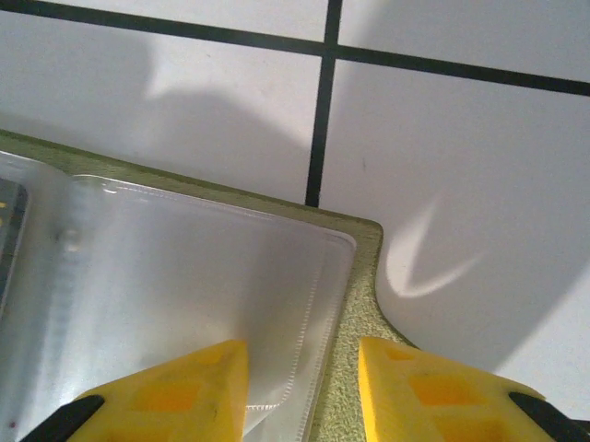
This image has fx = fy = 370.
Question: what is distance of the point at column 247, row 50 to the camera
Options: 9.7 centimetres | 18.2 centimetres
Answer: 9.7 centimetres

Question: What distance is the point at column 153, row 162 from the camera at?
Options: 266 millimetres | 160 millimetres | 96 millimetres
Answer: 96 millimetres

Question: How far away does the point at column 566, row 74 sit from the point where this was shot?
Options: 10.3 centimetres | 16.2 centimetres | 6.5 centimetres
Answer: 10.3 centimetres

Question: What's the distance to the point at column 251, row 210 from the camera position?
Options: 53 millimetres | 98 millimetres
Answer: 98 millimetres

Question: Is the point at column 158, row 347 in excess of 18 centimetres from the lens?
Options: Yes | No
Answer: No

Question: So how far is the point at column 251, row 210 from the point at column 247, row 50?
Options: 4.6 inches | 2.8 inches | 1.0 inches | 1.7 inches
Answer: 1.7 inches

